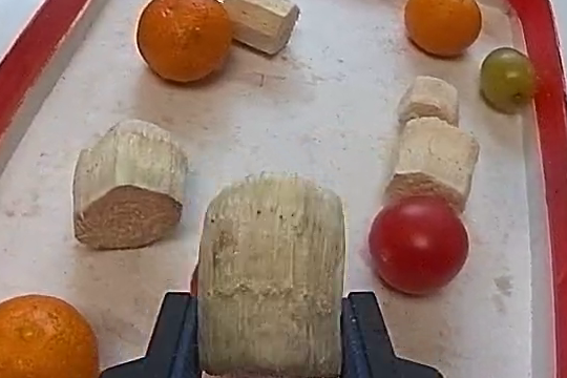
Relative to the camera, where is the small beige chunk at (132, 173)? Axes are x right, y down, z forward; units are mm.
(-38, 8, 180)
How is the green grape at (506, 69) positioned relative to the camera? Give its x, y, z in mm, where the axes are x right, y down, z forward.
(103, -32, 264)
